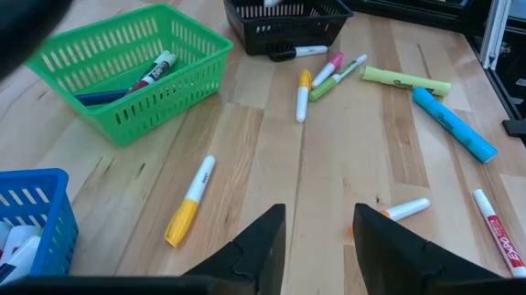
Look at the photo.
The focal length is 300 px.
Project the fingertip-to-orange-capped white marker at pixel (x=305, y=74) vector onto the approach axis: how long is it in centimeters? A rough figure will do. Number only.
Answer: 28
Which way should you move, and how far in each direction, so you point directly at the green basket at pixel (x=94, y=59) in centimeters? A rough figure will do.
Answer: left 21 / up 6
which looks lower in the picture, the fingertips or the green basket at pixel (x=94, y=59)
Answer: the fingertips
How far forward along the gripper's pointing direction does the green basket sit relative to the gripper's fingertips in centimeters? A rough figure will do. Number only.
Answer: 22
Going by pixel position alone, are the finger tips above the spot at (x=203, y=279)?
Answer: yes
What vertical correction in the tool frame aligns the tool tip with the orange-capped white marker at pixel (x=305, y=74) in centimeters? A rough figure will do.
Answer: up 4
